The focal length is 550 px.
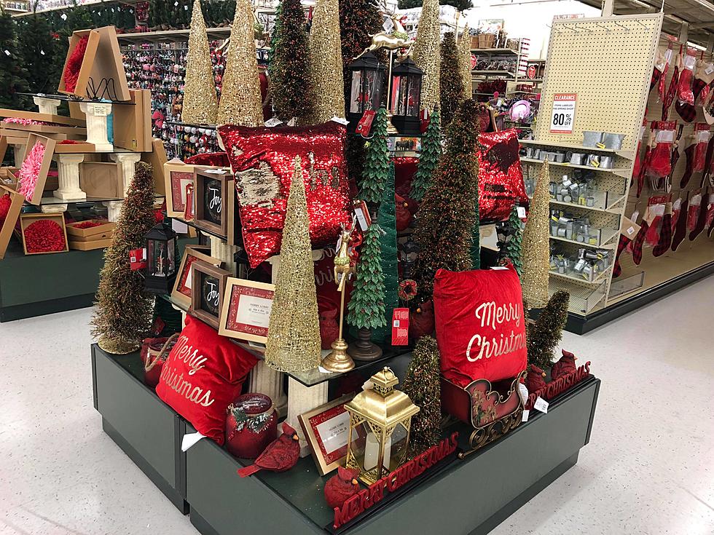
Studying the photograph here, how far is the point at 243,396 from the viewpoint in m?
2.03

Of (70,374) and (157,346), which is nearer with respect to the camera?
(157,346)

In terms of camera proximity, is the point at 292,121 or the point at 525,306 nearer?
the point at 292,121

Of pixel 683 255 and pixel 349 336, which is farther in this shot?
pixel 683 255

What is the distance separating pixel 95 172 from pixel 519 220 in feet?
11.5

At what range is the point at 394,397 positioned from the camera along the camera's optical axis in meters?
1.74

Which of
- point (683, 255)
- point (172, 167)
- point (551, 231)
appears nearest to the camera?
point (172, 167)

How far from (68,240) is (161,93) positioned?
3.46 m

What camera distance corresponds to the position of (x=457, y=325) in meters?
1.95

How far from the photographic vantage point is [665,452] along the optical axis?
9.71 feet

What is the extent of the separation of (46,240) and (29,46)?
12.7ft

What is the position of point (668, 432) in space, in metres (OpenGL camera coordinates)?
(1.79, -0.95, -3.17)

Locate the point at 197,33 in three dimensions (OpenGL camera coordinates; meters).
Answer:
(-0.60, 0.88, -2.07)

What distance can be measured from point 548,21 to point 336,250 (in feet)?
31.1

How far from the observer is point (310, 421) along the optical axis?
74.7 inches

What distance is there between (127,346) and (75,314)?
2.02 m

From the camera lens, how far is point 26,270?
13.5 ft

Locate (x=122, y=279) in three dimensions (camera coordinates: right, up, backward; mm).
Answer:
(-1062, -56, -2500)

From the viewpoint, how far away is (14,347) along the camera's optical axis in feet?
12.0

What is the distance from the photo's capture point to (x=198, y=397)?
2.03 meters

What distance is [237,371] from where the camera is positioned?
2072mm

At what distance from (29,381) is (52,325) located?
3.05 feet

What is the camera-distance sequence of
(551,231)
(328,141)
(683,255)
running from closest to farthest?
(328,141) < (551,231) < (683,255)
